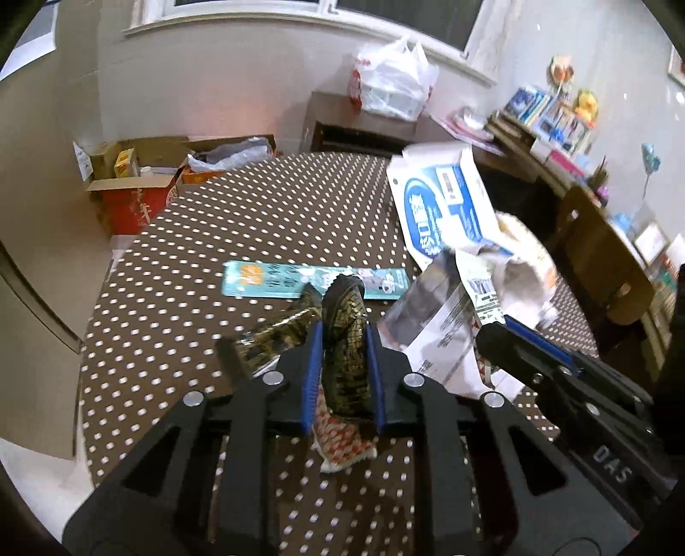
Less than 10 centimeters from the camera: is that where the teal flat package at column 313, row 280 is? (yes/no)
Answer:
No
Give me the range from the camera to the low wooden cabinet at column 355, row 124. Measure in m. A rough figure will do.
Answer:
The low wooden cabinet at column 355, row 124 sits about 0.65 meters away.
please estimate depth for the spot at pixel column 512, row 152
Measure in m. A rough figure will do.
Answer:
Around 0.90 meters.
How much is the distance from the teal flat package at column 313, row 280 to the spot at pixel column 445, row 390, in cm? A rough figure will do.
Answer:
Looks like 14 centimeters.
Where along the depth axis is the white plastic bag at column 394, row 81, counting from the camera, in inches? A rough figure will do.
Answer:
Around 27 inches.
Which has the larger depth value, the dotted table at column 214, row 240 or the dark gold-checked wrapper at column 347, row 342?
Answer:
The dotted table lies farther out.
